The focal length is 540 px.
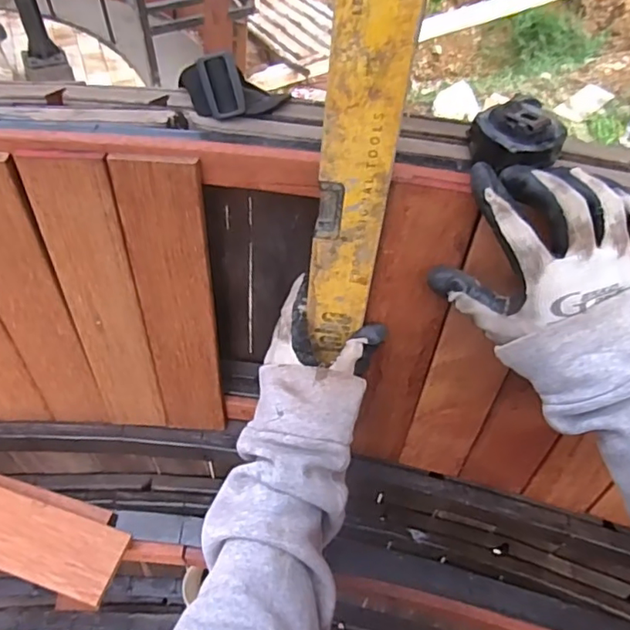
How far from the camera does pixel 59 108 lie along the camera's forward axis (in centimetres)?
42.6

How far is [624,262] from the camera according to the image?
13.80 inches

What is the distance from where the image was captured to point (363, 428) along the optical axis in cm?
57.0

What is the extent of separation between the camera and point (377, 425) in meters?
0.559

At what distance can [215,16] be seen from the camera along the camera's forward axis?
382 mm

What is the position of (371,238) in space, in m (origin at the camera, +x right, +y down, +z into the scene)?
(0.042, -0.057, 0.402)

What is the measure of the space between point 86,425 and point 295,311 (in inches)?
12.28

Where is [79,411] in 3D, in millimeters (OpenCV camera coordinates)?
(-261, 107, 596)

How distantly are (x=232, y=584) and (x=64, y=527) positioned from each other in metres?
0.230

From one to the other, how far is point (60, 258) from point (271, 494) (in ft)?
0.852

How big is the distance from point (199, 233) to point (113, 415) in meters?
0.281

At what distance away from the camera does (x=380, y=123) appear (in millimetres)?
343

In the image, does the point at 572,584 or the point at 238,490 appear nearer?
the point at 238,490

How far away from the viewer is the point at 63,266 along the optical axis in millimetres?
456

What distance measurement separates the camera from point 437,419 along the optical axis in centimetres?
54.0

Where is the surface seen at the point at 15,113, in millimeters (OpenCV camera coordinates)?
(-236, -158, 418)

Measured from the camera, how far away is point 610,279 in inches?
13.70

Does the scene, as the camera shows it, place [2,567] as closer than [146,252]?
No

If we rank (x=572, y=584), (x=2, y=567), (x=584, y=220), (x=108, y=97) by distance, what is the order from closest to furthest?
1. (x=584, y=220)
2. (x=108, y=97)
3. (x=2, y=567)
4. (x=572, y=584)

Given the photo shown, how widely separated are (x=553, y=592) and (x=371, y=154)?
0.659 meters

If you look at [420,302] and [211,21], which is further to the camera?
[420,302]

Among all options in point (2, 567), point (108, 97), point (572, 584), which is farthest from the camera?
point (572, 584)

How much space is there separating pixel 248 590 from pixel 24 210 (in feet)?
1.079
